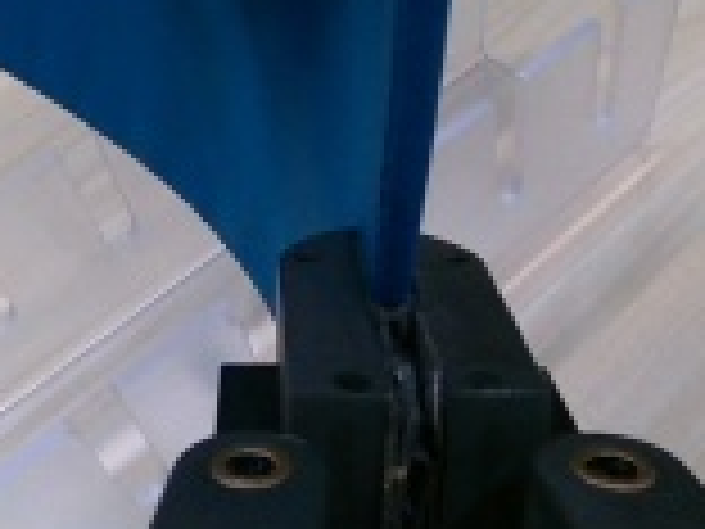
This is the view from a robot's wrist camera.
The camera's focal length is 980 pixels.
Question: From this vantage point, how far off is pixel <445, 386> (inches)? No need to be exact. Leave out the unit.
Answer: 3

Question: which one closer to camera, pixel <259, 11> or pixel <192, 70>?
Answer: pixel <259, 11>

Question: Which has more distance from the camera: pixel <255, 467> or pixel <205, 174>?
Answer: pixel <205, 174>

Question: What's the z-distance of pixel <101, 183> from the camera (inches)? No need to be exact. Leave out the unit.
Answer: 10

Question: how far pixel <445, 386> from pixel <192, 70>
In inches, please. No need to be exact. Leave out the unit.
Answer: 4

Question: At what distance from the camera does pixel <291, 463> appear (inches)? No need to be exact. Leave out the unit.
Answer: 3

